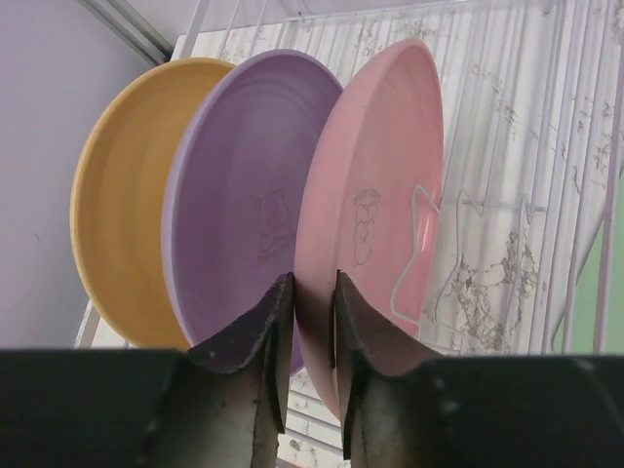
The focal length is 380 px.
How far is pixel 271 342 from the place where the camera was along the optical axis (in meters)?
0.09

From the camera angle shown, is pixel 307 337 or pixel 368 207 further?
pixel 368 207

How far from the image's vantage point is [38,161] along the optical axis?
0.42 metres

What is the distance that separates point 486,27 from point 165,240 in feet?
1.12

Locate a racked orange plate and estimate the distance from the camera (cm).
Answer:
(122, 195), 22.5 cm

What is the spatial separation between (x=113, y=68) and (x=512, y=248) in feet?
1.66

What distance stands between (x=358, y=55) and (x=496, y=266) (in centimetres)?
24.9

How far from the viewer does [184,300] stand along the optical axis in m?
0.17

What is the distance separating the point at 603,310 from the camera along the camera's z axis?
254 millimetres

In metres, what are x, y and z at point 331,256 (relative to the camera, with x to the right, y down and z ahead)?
(0.005, 0.007, 0.131)

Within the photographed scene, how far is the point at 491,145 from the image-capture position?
1.028ft

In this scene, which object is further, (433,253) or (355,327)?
(433,253)

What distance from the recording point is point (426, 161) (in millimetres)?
262

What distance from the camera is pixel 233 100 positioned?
0.611 feet

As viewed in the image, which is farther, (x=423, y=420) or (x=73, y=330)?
(x=73, y=330)

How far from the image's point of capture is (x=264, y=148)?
223 mm

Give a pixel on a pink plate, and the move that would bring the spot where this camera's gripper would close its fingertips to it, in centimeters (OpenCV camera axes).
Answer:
(375, 195), offset (3.4, -4.0, 6.1)

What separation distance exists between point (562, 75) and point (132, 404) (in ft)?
1.24

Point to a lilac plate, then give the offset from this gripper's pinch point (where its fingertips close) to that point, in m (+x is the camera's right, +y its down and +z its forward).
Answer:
[245,195], offset (-0.039, -0.041, 0.068)

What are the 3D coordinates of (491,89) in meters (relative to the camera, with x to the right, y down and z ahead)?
(0.150, -0.126, 0.326)
